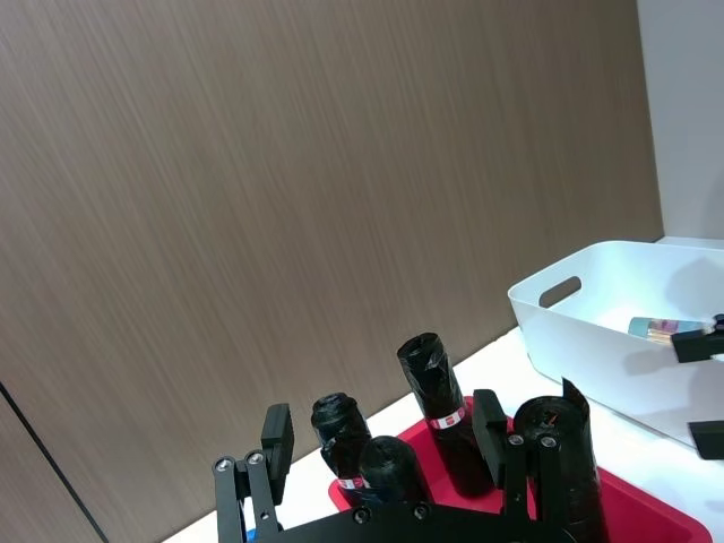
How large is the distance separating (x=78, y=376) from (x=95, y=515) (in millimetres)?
155

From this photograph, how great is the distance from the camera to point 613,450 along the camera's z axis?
1.442ft

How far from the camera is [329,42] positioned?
1.718ft

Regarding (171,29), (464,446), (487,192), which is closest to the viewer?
(464,446)

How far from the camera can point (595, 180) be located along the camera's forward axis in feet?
2.44

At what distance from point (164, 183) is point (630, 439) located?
21.46 inches

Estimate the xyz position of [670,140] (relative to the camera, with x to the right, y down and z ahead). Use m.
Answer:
(0.526, -0.214, 0.760)

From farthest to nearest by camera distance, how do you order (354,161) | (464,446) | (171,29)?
1. (354,161)
2. (171,29)
3. (464,446)

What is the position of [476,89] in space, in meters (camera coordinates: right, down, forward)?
(0.157, -0.245, 0.620)

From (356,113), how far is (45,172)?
0.34 metres

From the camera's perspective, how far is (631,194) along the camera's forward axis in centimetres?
78.5

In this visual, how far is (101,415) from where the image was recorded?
465 millimetres

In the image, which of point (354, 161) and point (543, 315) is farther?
point (354, 161)

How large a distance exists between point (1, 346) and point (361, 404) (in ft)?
1.32

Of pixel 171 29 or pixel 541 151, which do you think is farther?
pixel 541 151

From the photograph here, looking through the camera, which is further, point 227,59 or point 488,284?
point 488,284

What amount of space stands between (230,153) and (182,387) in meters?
0.27

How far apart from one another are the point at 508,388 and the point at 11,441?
550mm

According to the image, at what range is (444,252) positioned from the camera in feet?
2.07

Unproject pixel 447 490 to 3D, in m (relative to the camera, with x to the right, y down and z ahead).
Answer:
(0.083, 0.225, 0.442)

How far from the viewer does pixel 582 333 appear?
0.46m

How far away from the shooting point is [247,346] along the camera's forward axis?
1.723 feet

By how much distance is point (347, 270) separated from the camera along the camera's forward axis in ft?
1.87
